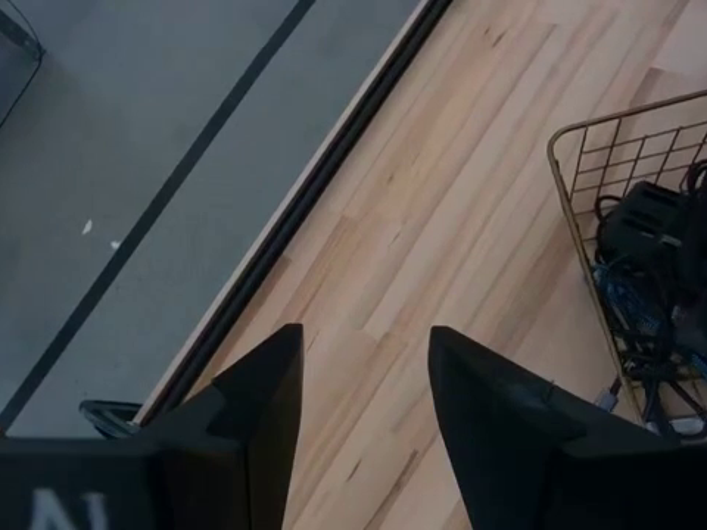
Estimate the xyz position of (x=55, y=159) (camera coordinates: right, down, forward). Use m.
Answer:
(-1.266, -0.447, 1.954)

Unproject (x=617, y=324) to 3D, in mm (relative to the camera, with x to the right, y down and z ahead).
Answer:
(238, 54, 438)

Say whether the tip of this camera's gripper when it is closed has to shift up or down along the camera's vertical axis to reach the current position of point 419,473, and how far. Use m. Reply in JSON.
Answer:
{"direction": "down", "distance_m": 0.174}

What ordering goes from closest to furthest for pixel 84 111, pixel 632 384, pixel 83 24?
pixel 632 384
pixel 84 111
pixel 83 24

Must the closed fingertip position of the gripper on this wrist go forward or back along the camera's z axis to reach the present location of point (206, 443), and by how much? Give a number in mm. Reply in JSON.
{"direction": "back", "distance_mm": 54}

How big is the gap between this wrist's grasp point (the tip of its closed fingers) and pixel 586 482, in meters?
0.059

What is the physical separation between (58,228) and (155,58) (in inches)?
33.08

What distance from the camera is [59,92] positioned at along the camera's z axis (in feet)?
6.895

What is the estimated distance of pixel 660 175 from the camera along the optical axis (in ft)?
1.577

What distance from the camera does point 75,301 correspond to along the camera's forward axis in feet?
5.483

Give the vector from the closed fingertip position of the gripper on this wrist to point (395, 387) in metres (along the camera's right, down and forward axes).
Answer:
(0.037, 0.102, 0.366)

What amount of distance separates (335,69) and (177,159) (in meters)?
0.680

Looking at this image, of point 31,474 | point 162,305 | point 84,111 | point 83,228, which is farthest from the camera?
point 84,111

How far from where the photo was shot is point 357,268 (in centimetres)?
52.9

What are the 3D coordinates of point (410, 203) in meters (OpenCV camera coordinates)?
(0.063, -0.068, 0.540)

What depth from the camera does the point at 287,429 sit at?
0.085m

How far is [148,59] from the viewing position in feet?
6.667

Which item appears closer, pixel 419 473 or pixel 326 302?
pixel 419 473

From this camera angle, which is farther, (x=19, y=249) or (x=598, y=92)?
(x=19, y=249)

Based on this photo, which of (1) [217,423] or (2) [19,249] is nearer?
(1) [217,423]

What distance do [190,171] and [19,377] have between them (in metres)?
0.954

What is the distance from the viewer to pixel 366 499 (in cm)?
44.7

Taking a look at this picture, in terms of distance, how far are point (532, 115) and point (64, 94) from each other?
224.7 centimetres

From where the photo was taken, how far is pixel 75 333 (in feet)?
5.325

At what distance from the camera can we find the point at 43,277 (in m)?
1.748

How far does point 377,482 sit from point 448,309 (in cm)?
18.1

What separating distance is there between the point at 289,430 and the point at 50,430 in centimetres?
181.4
